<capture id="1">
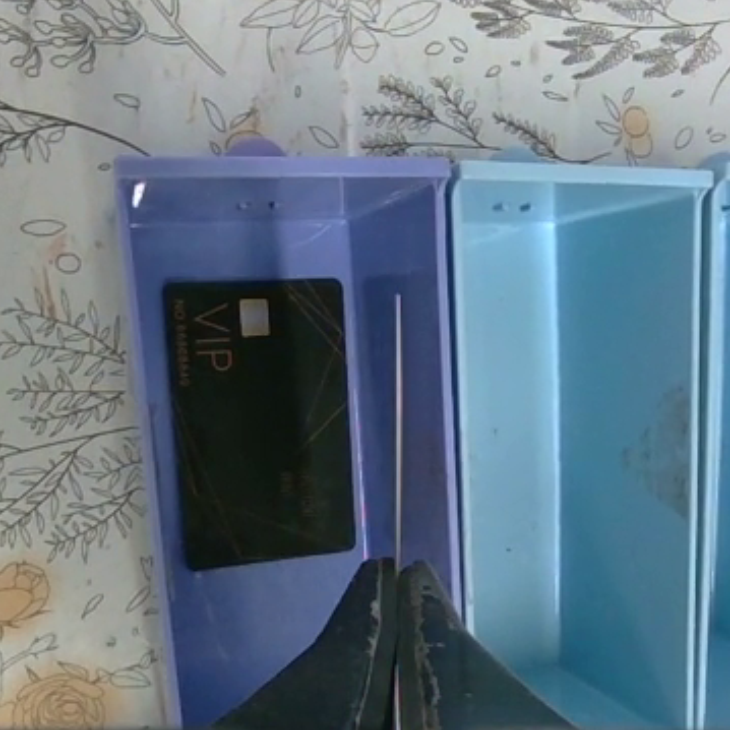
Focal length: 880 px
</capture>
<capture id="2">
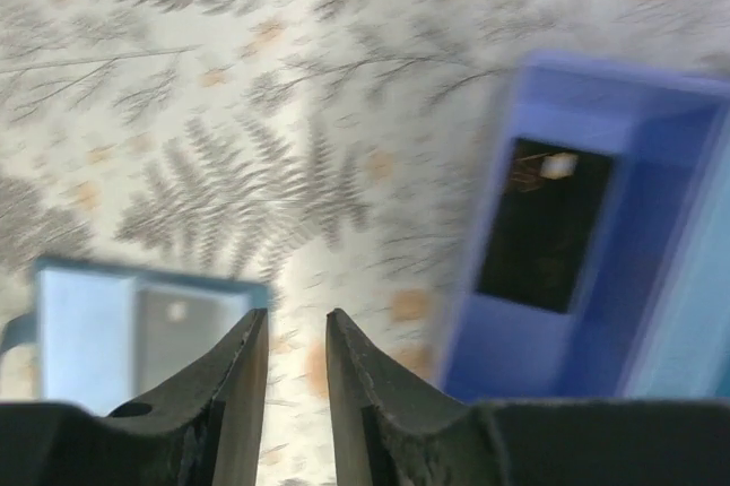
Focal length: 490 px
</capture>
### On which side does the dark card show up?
right

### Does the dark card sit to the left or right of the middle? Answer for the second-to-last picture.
left

